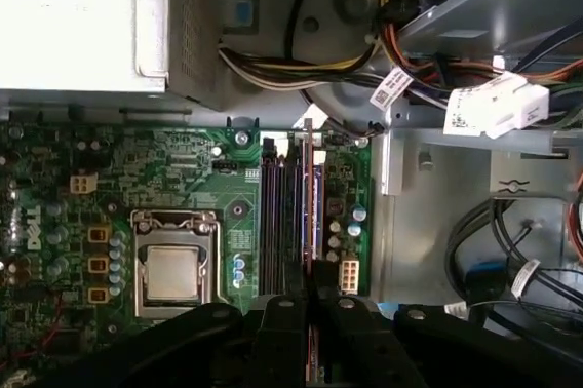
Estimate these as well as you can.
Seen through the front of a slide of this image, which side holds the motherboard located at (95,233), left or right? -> left
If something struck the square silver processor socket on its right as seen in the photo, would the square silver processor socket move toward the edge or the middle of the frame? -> the edge
